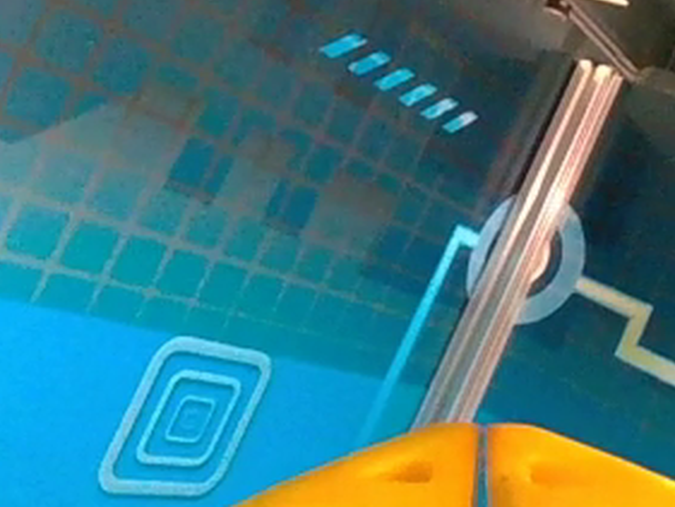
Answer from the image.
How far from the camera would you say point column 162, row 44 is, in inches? 22.1 inches.
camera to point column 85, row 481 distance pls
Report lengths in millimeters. 655 millimeters.
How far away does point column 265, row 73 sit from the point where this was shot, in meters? 0.621 meters.
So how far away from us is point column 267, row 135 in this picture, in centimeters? 64.4 centimeters.
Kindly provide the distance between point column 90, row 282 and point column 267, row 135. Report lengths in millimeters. 147 millimeters.
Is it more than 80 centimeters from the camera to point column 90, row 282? No.
